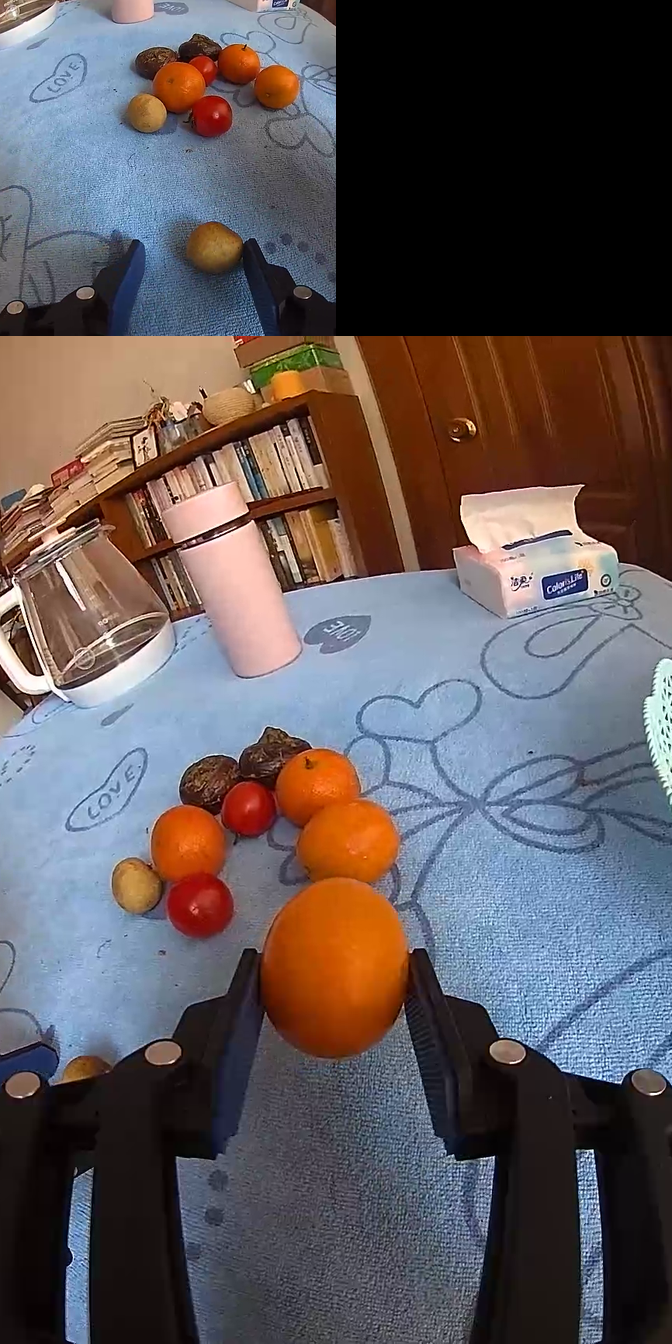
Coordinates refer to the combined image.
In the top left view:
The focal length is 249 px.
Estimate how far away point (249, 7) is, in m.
0.349
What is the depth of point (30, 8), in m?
0.248
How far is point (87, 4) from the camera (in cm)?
34.3
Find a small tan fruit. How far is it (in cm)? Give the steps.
Location: (213, 247)
Opposite edges: (186, 243), (241, 252)
Span in the image = sqrt((241 - 186)^2 + (252 - 243)^2) = 56 px
Physical span: about 2.7 cm
Depth = focal length * physical span / span in the image = 249 * 2.7 / 56 = 12.0 cm
